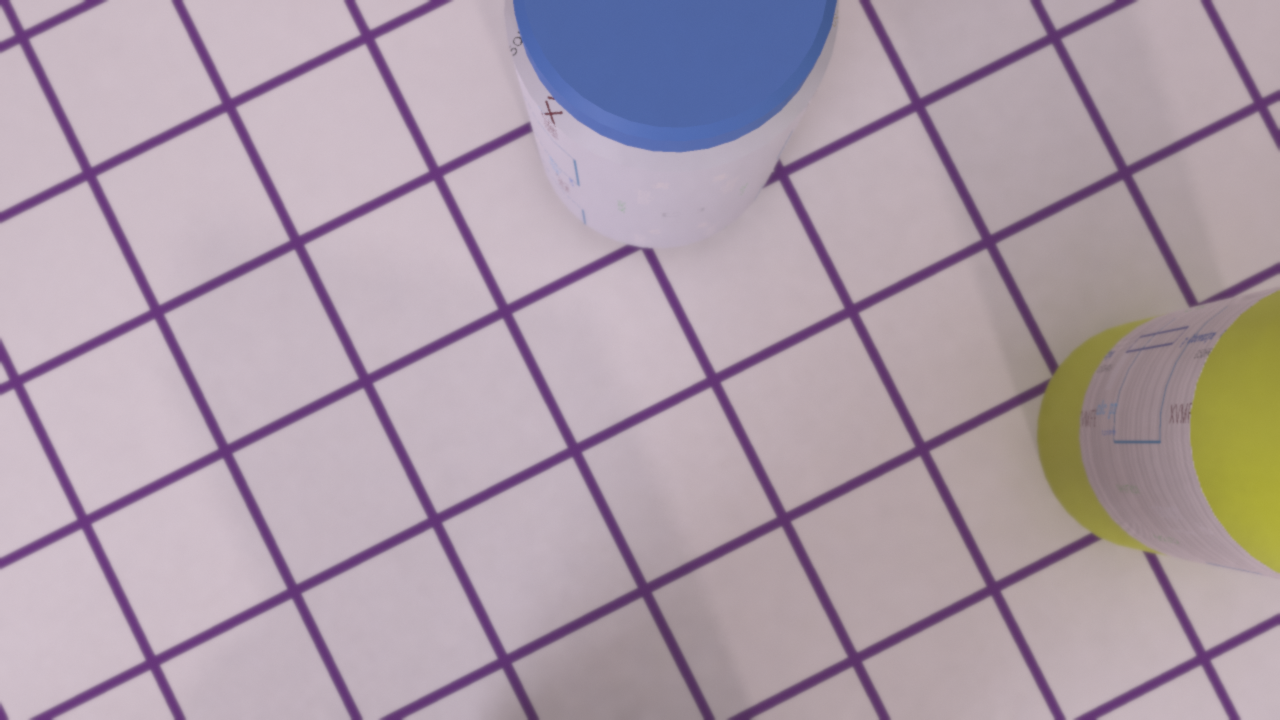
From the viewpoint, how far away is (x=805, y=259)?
0.43 m

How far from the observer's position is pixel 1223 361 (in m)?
0.30

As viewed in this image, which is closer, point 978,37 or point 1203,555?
point 1203,555

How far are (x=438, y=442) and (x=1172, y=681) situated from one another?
0.20 m

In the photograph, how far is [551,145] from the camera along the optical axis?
0.34 metres

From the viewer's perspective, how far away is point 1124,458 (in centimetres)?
35.3

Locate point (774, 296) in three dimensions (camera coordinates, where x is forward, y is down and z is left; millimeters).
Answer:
(427, -17, -35)

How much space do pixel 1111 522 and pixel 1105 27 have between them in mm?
134

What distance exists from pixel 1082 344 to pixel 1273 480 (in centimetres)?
14.7

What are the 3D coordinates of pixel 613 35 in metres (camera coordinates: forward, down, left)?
(0.285, -0.057, 0.005)

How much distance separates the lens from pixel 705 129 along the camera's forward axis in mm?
285

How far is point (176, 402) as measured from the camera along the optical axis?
42.4 cm

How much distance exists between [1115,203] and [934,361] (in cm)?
6.4

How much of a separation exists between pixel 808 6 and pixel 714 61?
0.02 m

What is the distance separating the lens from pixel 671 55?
0.28m

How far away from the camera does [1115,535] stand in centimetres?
40.2

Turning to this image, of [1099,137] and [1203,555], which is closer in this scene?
[1203,555]

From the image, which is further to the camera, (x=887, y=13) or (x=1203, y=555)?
(x=887, y=13)

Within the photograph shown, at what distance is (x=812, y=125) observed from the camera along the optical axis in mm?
430

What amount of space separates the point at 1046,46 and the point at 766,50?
17.2 cm

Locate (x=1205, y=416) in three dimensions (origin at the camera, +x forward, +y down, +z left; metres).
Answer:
(0.303, 0.011, -0.105)
